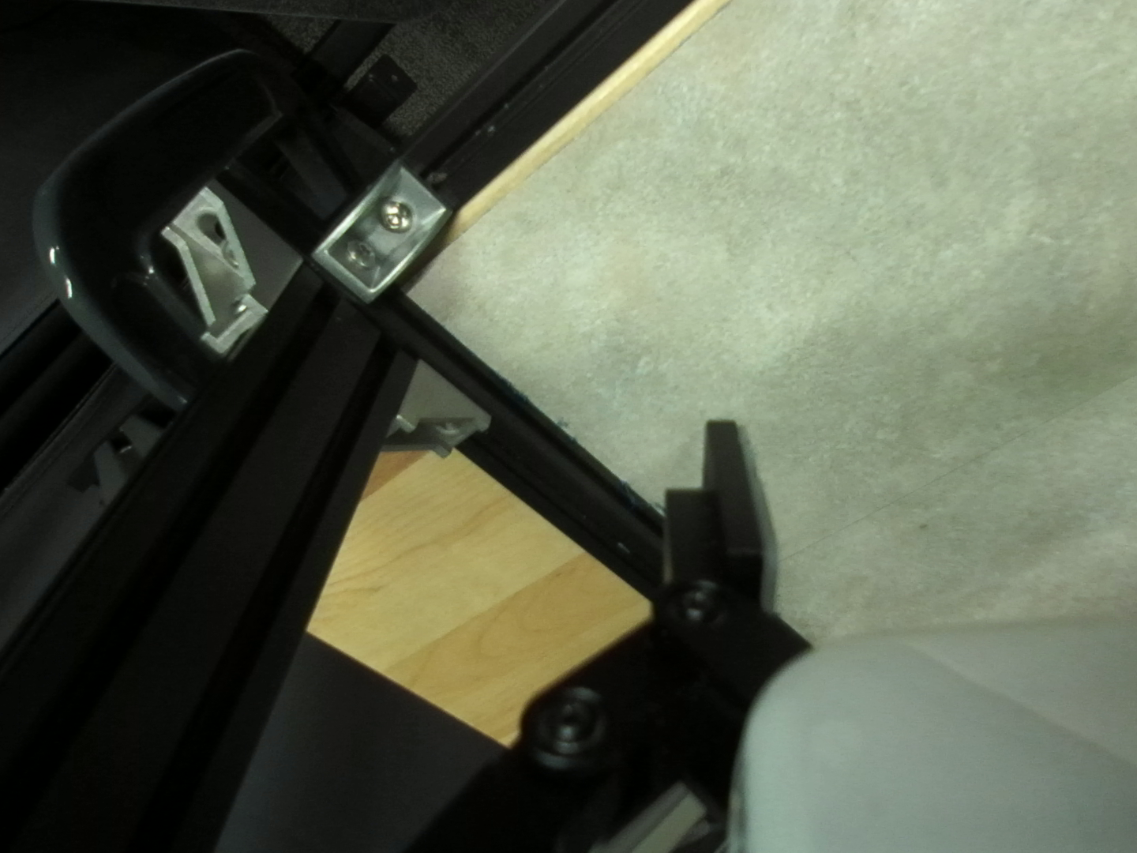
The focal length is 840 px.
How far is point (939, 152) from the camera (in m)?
0.222
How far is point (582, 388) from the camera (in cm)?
27.1
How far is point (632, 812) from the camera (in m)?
0.102
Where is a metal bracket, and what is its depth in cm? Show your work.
Location: (393, 220)
Edges: (339, 279), (426, 186)
Size in the image = √((426 − 339)² + (279 − 186)²) = 127 px
Real size ≈ 3.4 cm
Depth = focal length × real size / size in the image = 840 × 3.4 / 127 = 22.5 cm
